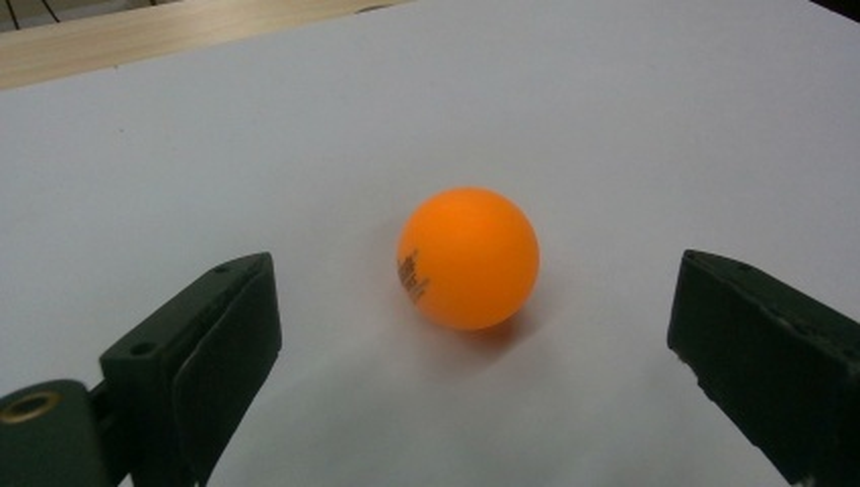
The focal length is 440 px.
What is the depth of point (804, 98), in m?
0.23
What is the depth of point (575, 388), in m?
0.13
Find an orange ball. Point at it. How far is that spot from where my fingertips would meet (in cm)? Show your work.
Where the fingertips would meet: at (467, 273), depth ≈ 11.4 cm
Orange ball: at (467, 248), depth ≈ 11.1 cm
Forward = object depth − fingertip depth = 11.1 − 11.4 = -0.3 cm
Right of the fingertips ≈ 0.0 cm
Down from the fingertips ≈ -0.6 cm
Total distance = √(forward² + right² + down²) = √((-0.3)² + 0.0² + (-0.6)²) = 0.7 cm
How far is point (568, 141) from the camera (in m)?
0.19
